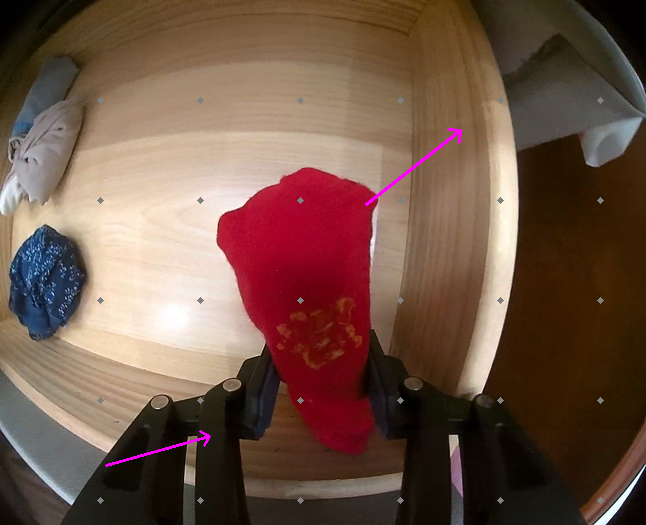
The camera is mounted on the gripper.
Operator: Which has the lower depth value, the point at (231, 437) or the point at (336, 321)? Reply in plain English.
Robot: The point at (231, 437).
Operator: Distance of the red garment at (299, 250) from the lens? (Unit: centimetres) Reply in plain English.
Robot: Approximately 7.0 cm.
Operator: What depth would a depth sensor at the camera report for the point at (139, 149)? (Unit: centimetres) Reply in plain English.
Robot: I'd say 10.6 cm.
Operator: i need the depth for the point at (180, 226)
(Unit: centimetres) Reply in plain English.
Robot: Depth: 11.5 cm.
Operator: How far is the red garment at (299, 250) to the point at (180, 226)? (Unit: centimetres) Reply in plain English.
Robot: 8.5 cm or so.
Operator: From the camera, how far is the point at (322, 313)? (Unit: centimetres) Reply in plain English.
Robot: Depth: 7.4 cm.
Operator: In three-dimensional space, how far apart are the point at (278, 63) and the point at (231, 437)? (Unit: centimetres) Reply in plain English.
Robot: It's about 17.4 cm.
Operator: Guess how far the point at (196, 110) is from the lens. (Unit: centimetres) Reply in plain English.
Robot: It's roughly 10.6 cm from the lens.
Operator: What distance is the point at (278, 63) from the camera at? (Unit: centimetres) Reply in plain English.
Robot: 10.6 cm or so.
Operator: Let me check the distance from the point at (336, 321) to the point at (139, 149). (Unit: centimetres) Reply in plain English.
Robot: My estimate is 14.8 cm.
